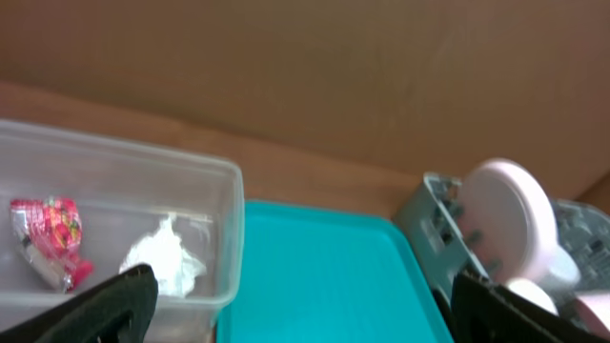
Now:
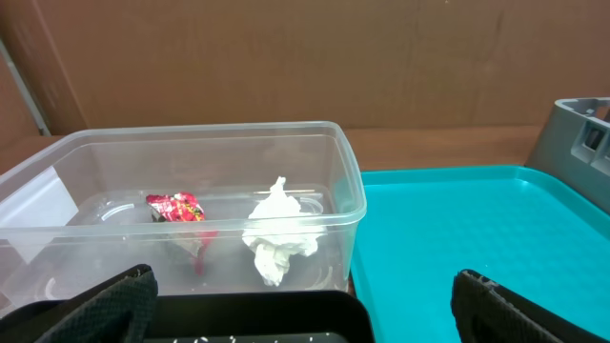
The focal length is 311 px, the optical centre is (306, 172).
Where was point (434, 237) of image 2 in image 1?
[298, 283]
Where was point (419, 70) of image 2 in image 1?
[335, 108]
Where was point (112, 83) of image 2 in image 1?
out of view
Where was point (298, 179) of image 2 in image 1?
[191, 204]
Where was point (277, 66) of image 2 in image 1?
[200, 62]
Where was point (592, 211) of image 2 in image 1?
[417, 275]
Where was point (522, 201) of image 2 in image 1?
[377, 255]
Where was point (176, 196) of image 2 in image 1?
[52, 202]
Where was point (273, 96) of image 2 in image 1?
[189, 89]
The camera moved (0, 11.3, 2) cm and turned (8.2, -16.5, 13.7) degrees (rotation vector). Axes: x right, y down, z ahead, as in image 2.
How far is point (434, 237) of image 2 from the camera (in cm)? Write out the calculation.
Match in image 1: (298, 283)
Lens distortion: small
Without the rotation = (298, 283) rotated by (-8.2, 16.5, -13.7) degrees = (427, 330)
Parallax in y = 330 - 237 = 93 px
Pixels from centre = 330 - 172 = 158 px
Depth = (focal length * move down - pixels from centre * move ahead) / parallax = (311 * 11.3 - 158 * 2) / 93 = (3514.3 - 316) / 93 = 3198.3 / 93 = 34.4 cm
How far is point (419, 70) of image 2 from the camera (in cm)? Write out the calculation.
Match in image 1: (335, 108)
Lens distortion: small
Without the rotation = (335, 108) rotated by (-8.2, 16.5, -13.7) degrees = (416, 134)
Parallax in y = 134 - 70 = 64 px
Pixels from centre = 134 - 172 = -38 px
Depth = (focal length * move down - pixels from centre * move ahead) / parallax = (311 * 11.3 - (-38) * 2) / 64 = (3514.3 - (-76)) / 64 = 3590.3 / 64 = 56.1 cm
